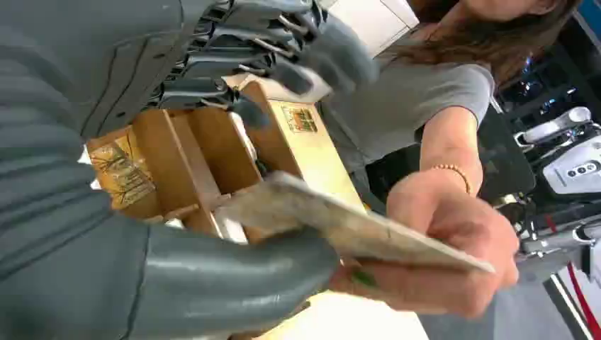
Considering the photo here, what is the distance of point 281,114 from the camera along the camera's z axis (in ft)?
1.797
